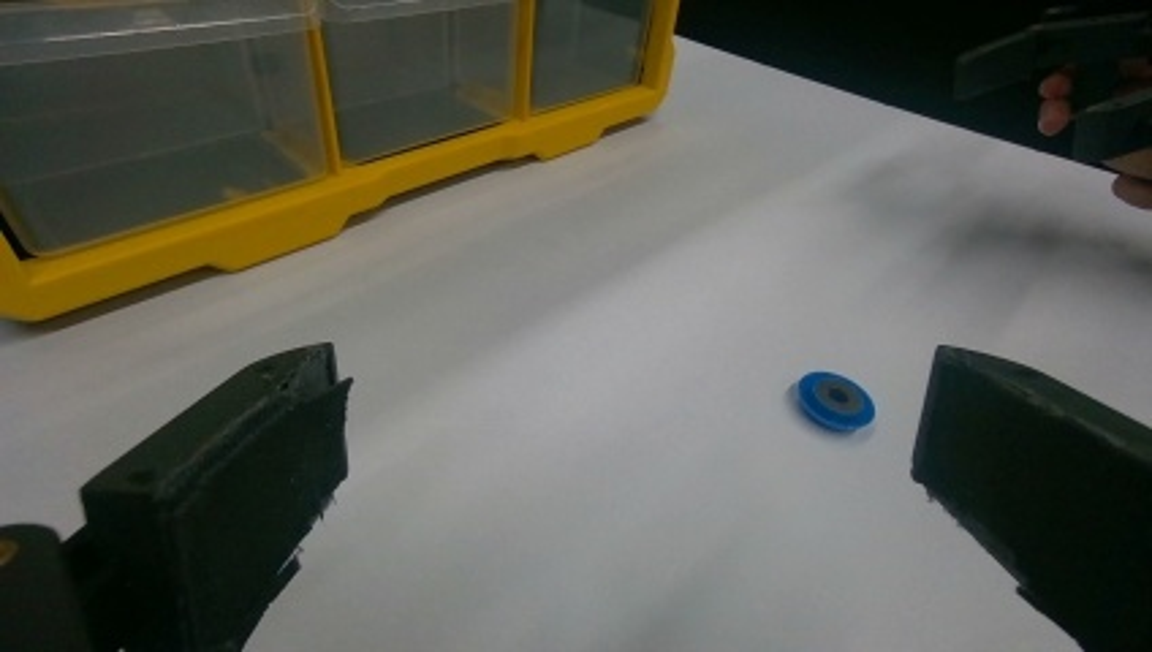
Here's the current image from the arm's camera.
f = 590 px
one word, left or right: which side of the yellow organizer at pixel (313, 205) is the blue disc on in the picture? Answer: Right
Regarding the picture, is the blue disc down or up from the yellow organizer at pixel (313, 205)? Answer: Down
Is the width of the blue disc larger than 1.8 inches? Answer yes or no. Answer: No
